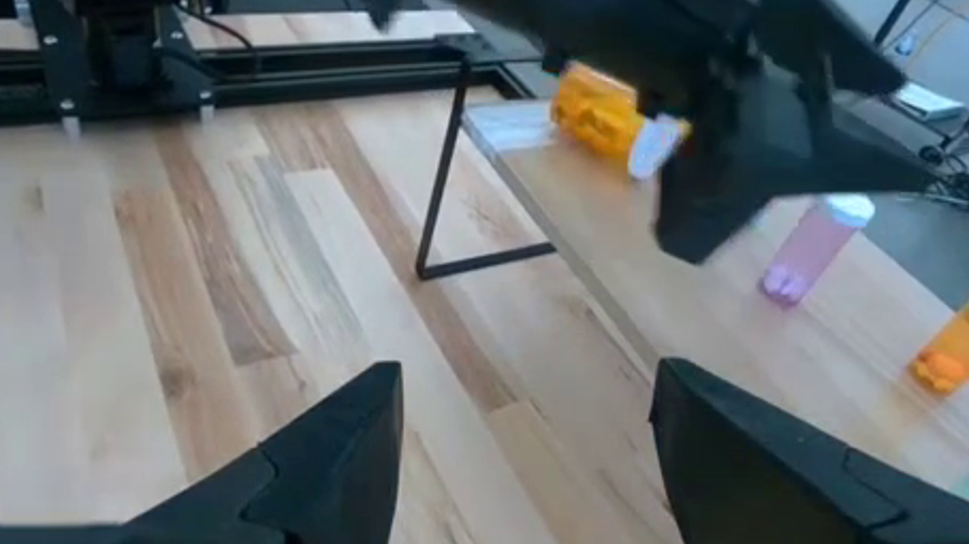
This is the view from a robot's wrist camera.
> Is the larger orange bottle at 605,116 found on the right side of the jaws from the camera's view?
yes
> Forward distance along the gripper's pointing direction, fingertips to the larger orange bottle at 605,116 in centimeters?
about 31.8 centimeters
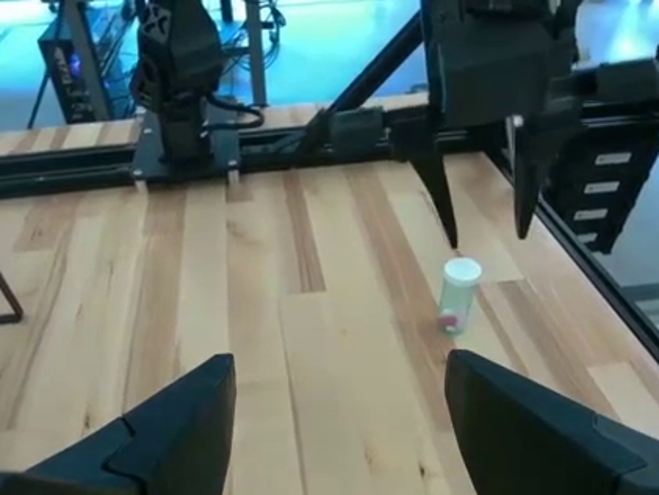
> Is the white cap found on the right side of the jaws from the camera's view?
yes
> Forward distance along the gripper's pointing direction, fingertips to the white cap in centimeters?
about 25.8 centimeters
